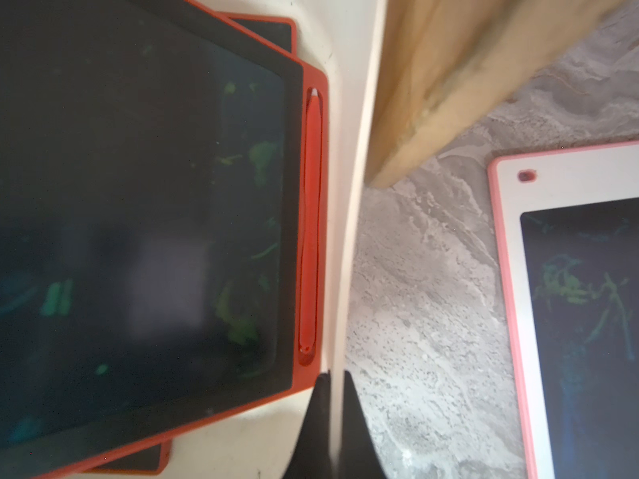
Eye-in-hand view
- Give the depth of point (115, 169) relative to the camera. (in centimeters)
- 9.0 centimeters
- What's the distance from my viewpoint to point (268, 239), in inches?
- 5.0 inches
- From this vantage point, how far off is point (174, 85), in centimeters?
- 10.2 centimeters
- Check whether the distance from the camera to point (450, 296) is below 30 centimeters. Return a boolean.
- True
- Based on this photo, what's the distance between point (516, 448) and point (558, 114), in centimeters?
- 17.0 centimeters
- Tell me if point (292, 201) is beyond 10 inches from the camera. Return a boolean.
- False
